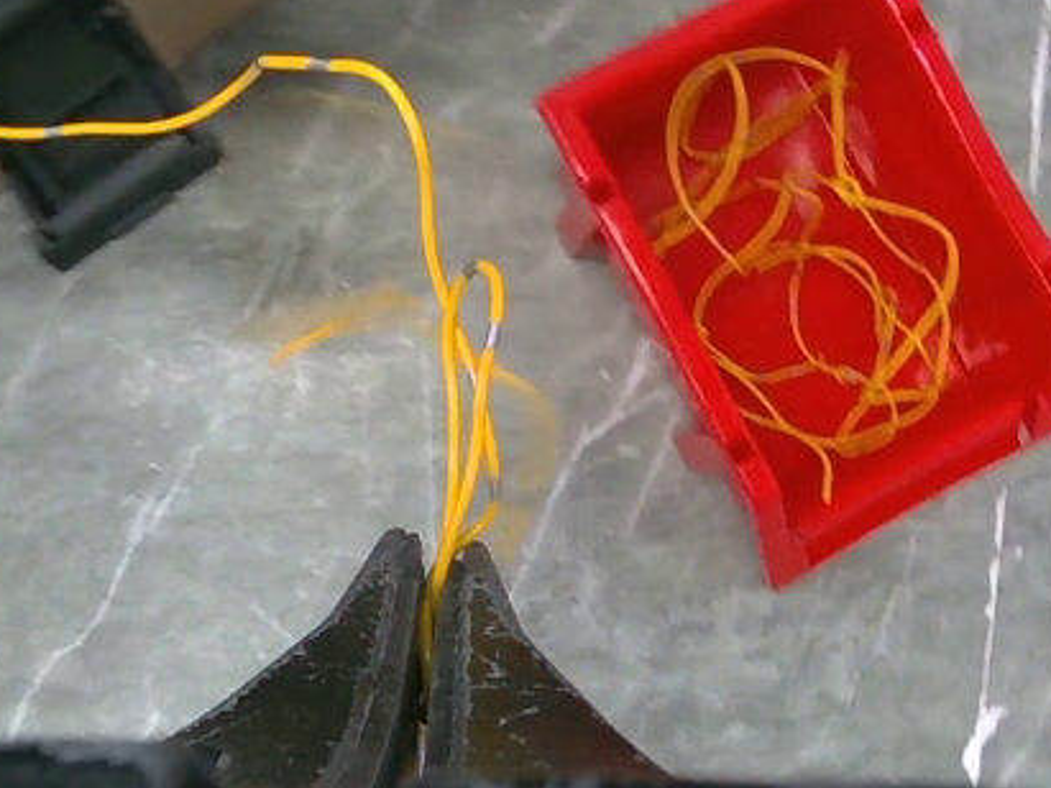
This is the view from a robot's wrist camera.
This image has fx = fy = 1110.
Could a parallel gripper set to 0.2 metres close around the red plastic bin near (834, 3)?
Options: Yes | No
Yes
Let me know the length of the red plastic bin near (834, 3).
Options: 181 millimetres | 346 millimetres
181 millimetres
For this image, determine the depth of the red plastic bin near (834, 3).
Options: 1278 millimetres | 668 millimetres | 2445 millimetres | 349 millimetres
349 millimetres
